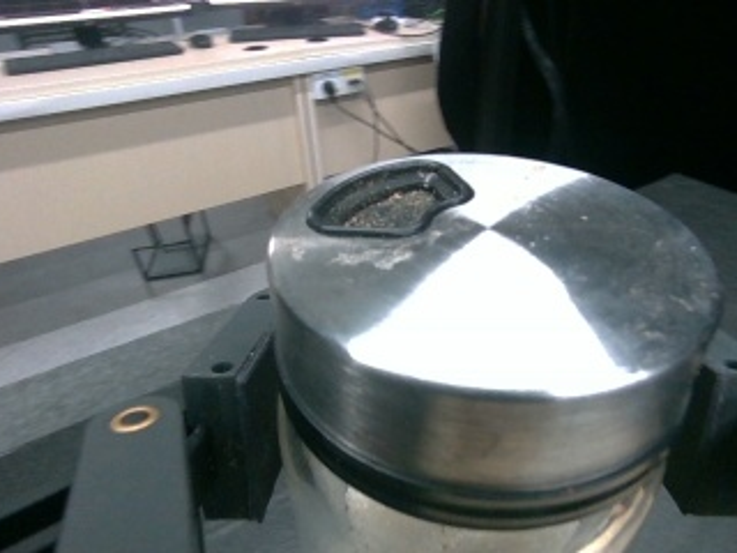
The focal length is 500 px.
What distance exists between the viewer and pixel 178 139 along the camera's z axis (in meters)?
1.430

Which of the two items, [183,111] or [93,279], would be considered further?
[93,279]

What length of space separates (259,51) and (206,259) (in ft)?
2.681

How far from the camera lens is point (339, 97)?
1.593m

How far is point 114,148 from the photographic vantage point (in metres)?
1.363

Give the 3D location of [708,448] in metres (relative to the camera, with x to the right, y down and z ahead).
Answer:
(0.051, 0.026, 0.070)

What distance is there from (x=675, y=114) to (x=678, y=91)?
0.155 ft

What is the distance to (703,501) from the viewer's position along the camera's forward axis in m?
0.072

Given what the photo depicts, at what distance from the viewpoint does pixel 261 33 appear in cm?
165.2

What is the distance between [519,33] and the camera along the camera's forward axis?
1288mm

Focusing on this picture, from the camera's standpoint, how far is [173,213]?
1525 millimetres

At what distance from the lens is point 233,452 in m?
0.074

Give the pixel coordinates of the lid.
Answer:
[491, 335]

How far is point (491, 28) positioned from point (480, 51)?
0.261 ft

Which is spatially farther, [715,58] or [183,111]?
[183,111]

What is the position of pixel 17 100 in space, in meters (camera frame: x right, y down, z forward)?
(-0.791, -0.399, 1.204)

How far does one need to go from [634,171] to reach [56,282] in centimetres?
193.6

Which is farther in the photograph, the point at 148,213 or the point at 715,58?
the point at 148,213
